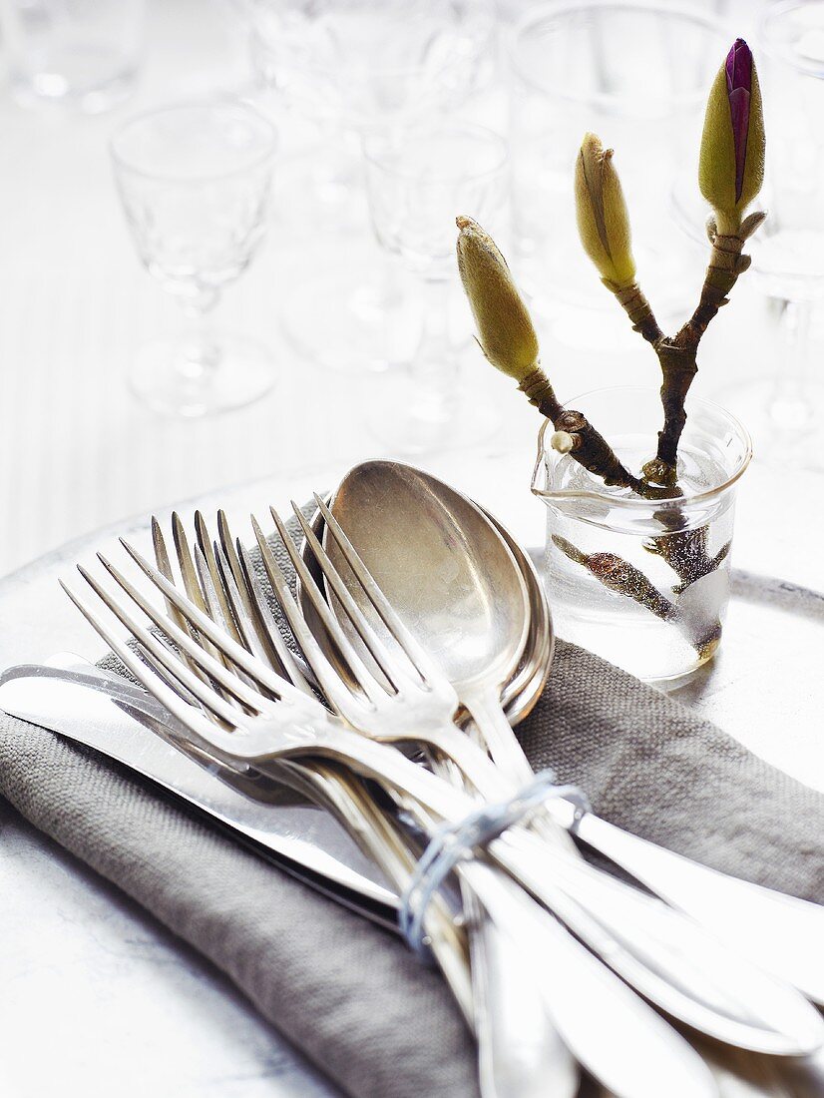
| camera depth of the silver fork at <310, 780> | 408 mm |
| width (the silver spoon at <442, 584>) | 43 mm |
| the clear drinking glass at <428, 251> length | 106 mm |
